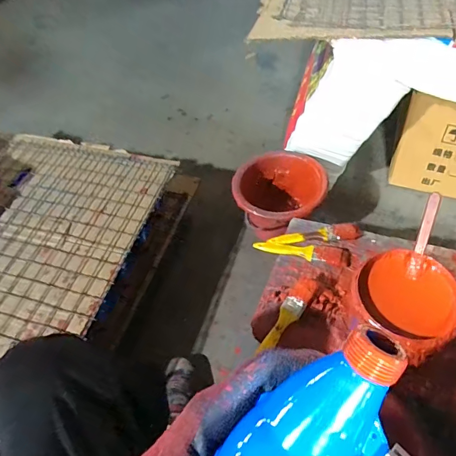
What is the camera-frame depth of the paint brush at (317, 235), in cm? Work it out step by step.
Edge pixels: (268, 239), (361, 232)
Physical size parallel to the image plane ≈ 18.4 cm
Size in the image = √((361 − 268)² + (239 − 232)²) = 93 px
Focal length ≈ 390 px
Depth = focal length × physical size ÷ size in the image = 390 × 18.4 ÷ 93 = 77.2 cm
